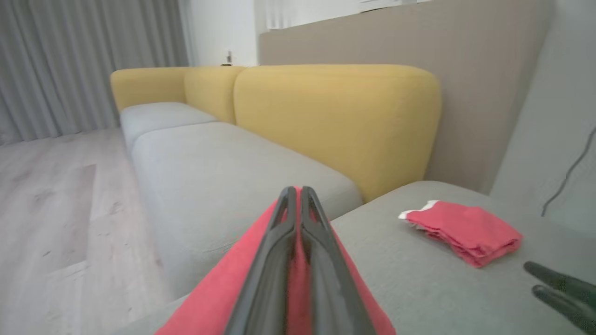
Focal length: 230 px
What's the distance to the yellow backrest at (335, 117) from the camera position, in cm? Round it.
It's 80 cm away.
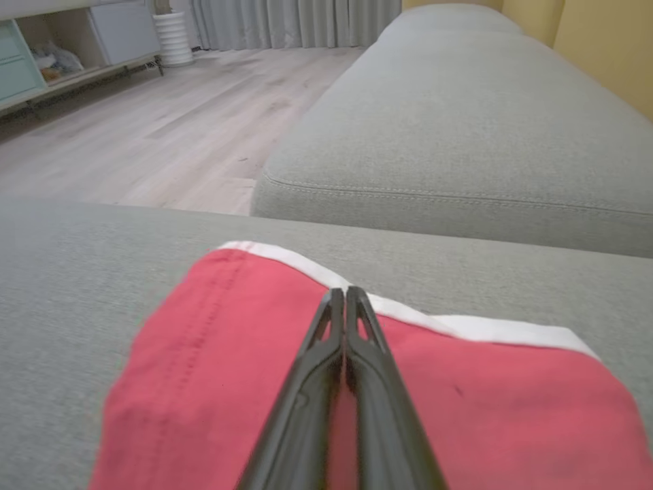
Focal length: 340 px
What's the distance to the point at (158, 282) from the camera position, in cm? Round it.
It's 20 cm away.
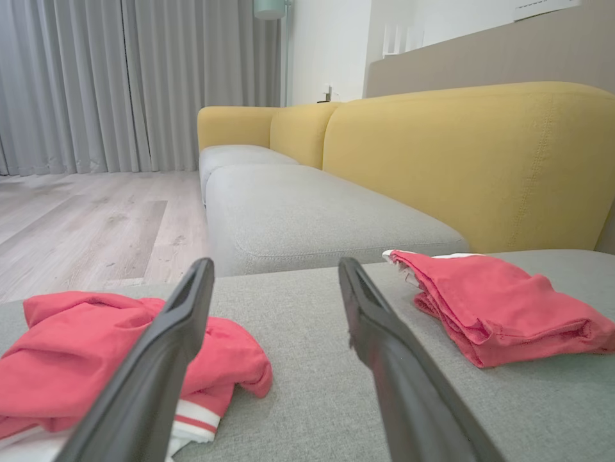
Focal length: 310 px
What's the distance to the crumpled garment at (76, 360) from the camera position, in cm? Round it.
It's 17 cm away.
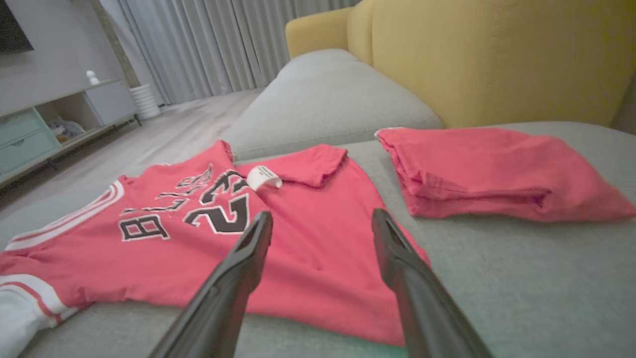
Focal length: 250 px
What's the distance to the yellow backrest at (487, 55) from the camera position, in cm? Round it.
It's 43 cm away.
